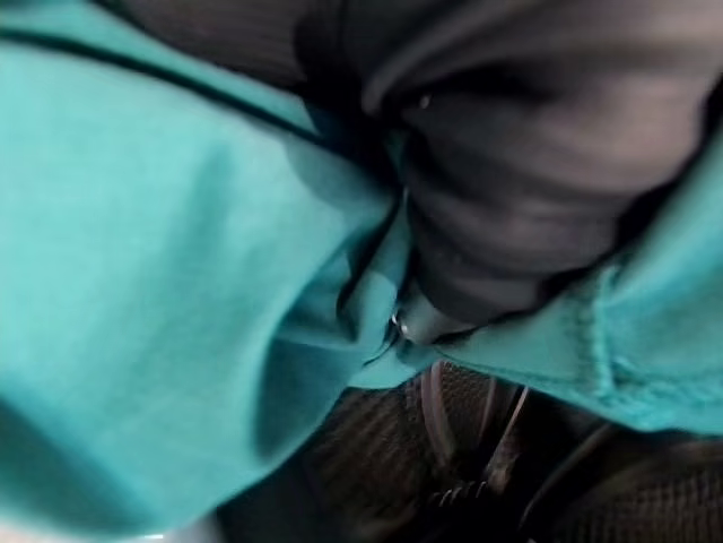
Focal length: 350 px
distance camera to the point at (651,413)	64mm
range to the point at (658,407)	63mm
camera range to the point at (60,326)	67mm
measured depth of the point at (7,358)	62mm
dist the point at (526,361) to the point at (17,101)	98mm
depth of the point at (526,361)	70mm
the point at (17,101) z distance from camera	55mm
range the point at (658,407) to the point at (60,326)	111mm
